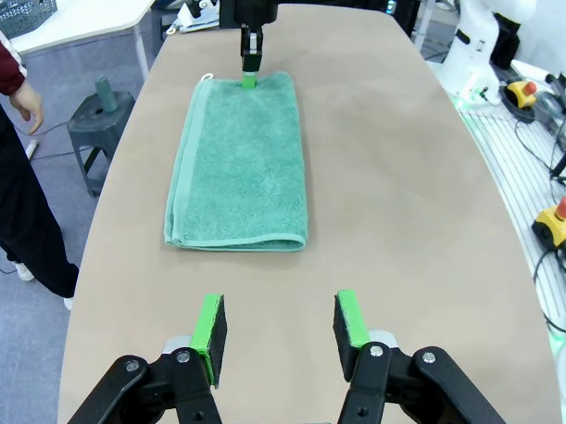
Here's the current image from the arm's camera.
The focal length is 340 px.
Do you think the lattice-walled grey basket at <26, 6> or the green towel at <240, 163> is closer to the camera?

The green towel is the nearer one.

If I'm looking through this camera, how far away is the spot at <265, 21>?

Depth: 449 mm.

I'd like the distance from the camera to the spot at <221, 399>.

Depth: 286 mm.

